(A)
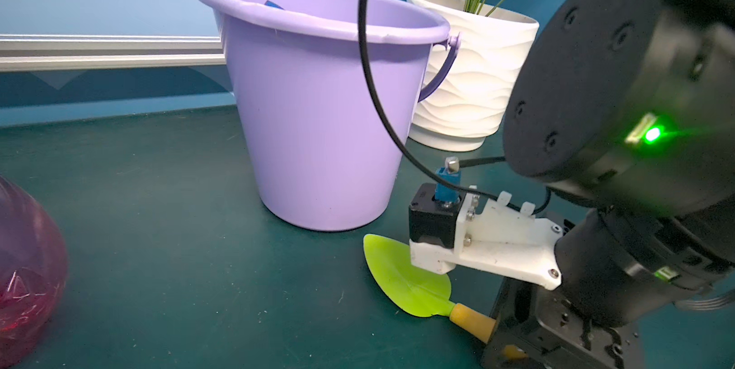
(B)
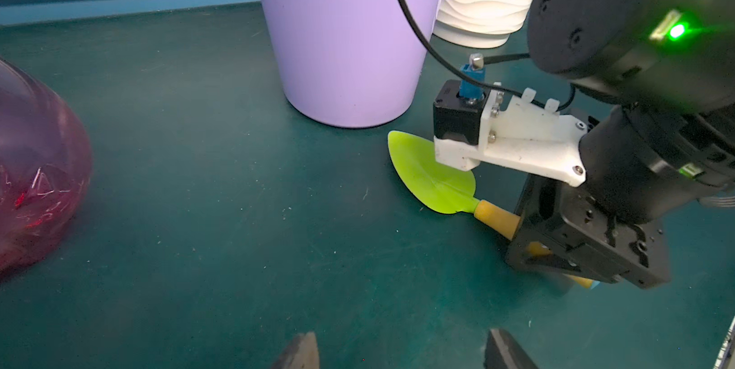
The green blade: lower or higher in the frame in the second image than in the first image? higher
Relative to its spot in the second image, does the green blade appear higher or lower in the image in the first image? lower
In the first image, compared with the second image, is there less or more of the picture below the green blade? less
